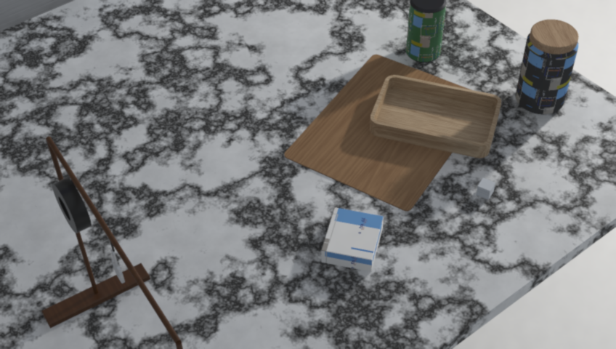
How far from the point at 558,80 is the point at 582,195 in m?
0.208

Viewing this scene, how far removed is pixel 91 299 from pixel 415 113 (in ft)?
2.119

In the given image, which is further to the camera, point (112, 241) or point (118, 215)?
point (118, 215)

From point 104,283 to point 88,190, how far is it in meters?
0.209

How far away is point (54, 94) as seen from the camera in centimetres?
165.9

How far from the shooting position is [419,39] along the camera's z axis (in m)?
1.665

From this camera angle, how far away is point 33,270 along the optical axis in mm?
1381

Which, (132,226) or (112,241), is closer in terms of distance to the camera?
(112,241)

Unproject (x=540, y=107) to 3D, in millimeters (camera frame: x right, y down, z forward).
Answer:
(407, -117, 1586)

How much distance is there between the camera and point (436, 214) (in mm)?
1447

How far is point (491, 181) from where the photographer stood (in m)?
1.466

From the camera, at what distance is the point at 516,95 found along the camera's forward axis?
1622 millimetres

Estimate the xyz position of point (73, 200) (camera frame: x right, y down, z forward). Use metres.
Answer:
(-0.277, 0.030, 1.069)

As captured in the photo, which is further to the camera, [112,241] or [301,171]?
[301,171]

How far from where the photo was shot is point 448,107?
1.611m

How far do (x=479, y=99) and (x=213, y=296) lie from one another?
60.2 cm

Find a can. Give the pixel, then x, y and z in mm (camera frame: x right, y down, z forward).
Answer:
[425, 29], at (213, -264, 1645)

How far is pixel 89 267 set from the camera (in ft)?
4.234
